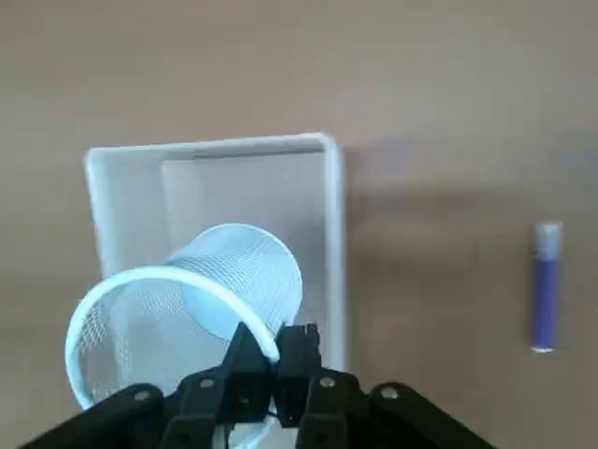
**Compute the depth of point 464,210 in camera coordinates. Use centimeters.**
36.3 centimetres.

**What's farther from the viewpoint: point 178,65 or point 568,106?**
Point 178,65.

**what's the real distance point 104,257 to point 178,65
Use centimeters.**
22.8 centimetres.

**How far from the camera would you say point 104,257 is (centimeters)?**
37.1 centimetres.

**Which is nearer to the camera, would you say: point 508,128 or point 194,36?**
Point 508,128.

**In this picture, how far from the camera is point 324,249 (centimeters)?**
40.6 centimetres.

